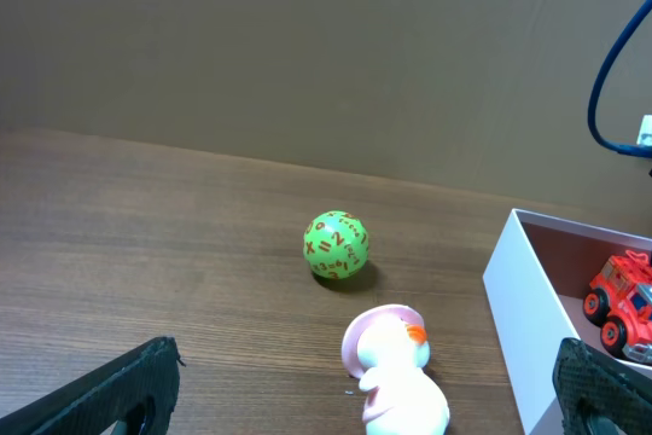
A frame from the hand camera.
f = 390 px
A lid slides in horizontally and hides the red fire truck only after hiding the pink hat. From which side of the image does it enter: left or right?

left

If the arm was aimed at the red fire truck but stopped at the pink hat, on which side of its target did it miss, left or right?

left

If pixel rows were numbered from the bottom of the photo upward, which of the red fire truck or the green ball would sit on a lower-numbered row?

the red fire truck

